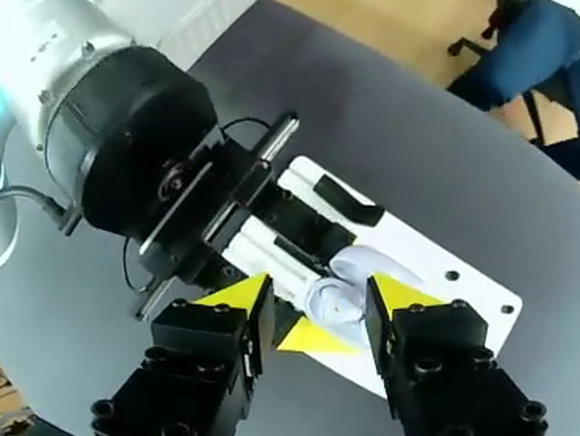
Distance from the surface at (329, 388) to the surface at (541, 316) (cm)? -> The distance is about 25.2 centimetres.
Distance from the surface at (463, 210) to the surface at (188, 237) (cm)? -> The distance is about 29.0 centimetres.
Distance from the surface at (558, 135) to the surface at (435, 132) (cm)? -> The distance is about 130.5 centimetres.
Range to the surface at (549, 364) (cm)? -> Somewhere near 28.1 centimetres.
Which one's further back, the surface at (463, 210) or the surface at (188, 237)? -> The surface at (463, 210) is the farther one.
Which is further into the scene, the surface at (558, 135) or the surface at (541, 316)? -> The surface at (558, 135) is farther.
